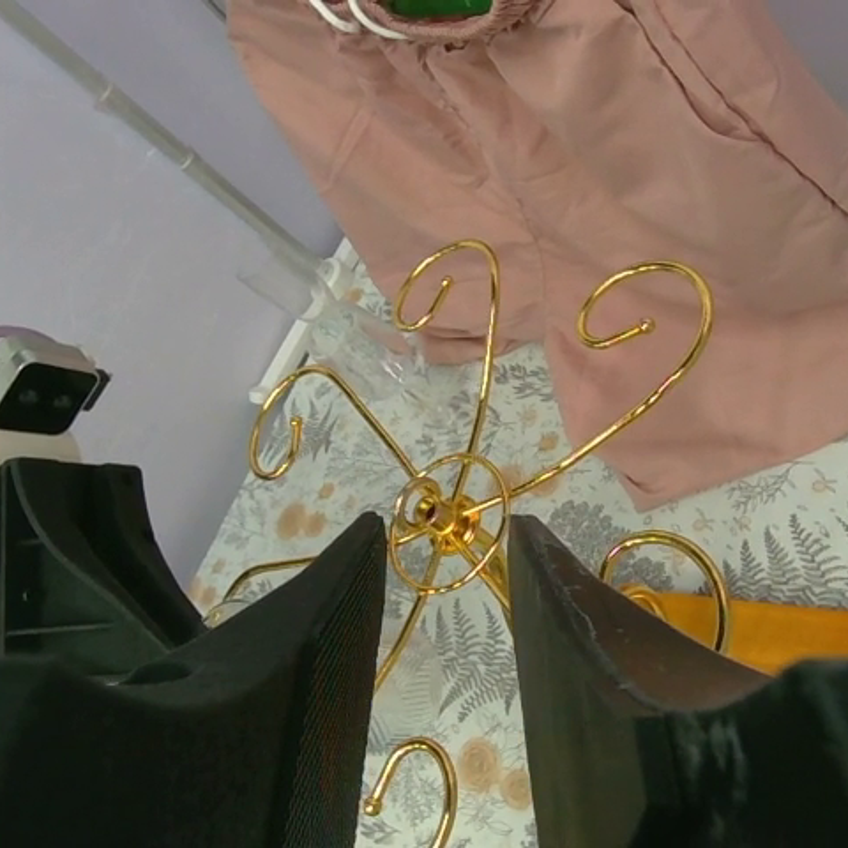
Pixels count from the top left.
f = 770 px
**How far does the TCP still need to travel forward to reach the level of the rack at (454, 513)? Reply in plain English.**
Still 8.1 centimeters.

